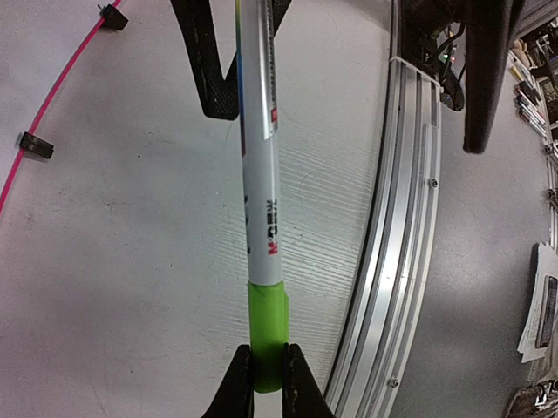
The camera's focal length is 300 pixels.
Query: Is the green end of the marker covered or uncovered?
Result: Covered by its cap
Query: Which is further into the scene, the aluminium rail near (405, 244) or the green cap near (266, 335)?
Result: the aluminium rail
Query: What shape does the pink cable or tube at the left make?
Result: It makes a gentle curve.
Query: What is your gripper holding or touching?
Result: A white marker with a green cap
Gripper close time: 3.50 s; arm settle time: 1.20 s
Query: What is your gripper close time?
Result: Your gripper close time is 3.50 s.
Query: Next, the distance between the green cap near (266, 335) and the aluminium rail near (405, 244).
Result: 274 mm
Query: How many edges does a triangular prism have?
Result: Nine edges
